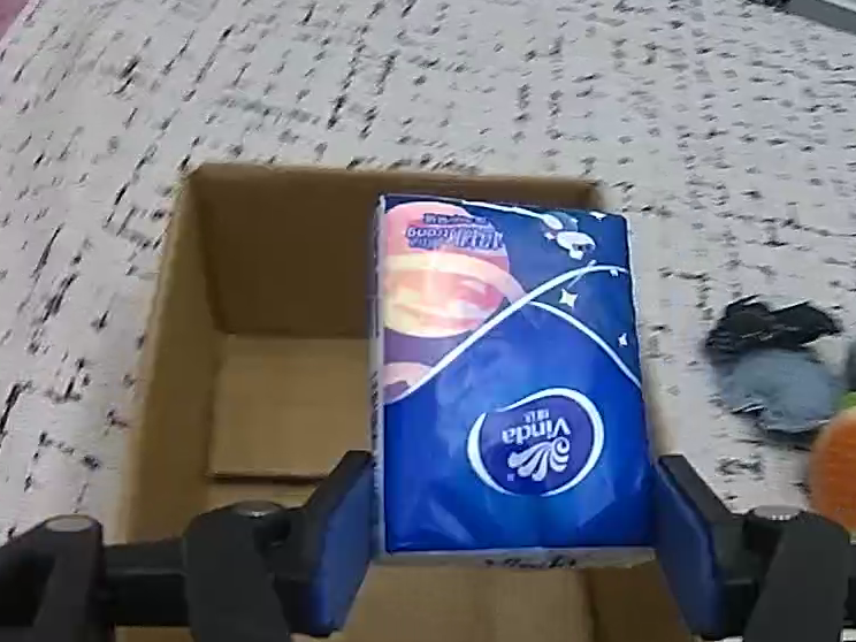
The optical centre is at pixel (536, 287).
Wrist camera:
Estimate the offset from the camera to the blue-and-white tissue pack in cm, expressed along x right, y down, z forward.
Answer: -0.2, 2.6, 14.4
